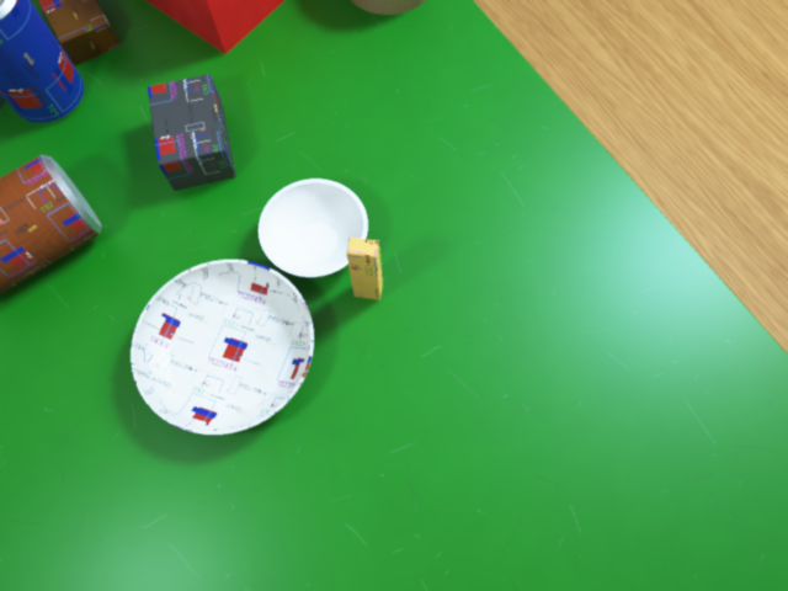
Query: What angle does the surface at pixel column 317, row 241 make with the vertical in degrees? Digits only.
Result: 90
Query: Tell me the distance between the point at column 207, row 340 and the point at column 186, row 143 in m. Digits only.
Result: 0.164
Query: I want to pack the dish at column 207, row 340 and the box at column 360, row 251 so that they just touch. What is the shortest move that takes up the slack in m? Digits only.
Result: 0.039
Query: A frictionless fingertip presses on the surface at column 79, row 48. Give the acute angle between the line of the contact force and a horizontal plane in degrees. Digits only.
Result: 0
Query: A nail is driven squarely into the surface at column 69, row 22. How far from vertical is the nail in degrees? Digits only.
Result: 0
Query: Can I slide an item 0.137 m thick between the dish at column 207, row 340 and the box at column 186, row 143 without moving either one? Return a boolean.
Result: False
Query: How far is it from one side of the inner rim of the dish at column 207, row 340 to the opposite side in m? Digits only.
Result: 0.133
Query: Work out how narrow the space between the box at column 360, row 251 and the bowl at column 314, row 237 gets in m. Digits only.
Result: 0.006
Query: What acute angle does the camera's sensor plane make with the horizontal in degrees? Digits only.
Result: 22
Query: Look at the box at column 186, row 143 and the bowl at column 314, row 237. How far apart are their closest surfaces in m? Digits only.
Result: 0.054
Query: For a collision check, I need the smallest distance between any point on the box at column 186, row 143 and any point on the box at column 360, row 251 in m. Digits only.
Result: 0.147
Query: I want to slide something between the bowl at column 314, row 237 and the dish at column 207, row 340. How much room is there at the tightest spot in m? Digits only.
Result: 0.004
